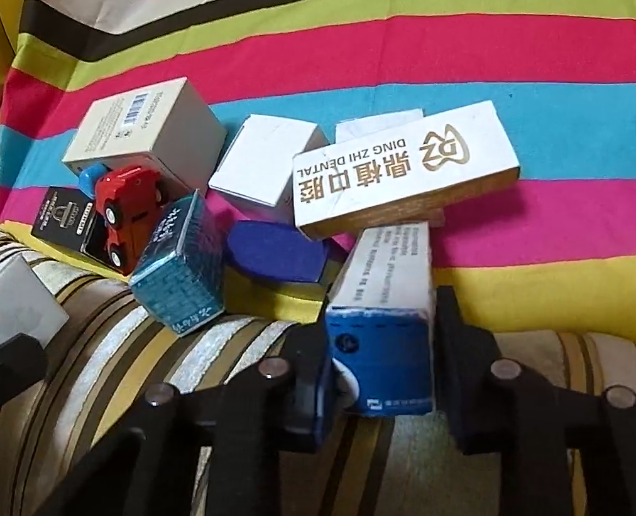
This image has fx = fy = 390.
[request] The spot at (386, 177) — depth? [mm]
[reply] 125 mm
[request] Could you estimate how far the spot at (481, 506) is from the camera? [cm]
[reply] 7.7 cm
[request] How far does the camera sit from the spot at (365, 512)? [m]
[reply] 0.082 m
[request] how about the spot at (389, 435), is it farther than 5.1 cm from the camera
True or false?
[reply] True
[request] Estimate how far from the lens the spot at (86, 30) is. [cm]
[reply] 35.7 cm
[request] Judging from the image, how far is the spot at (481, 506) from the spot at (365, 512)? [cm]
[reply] 2.9 cm
